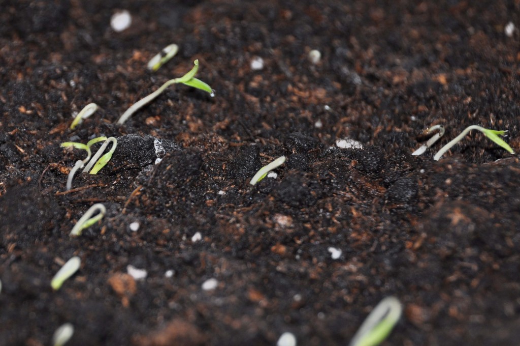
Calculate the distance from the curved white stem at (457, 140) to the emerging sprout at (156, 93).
7.1 centimetres
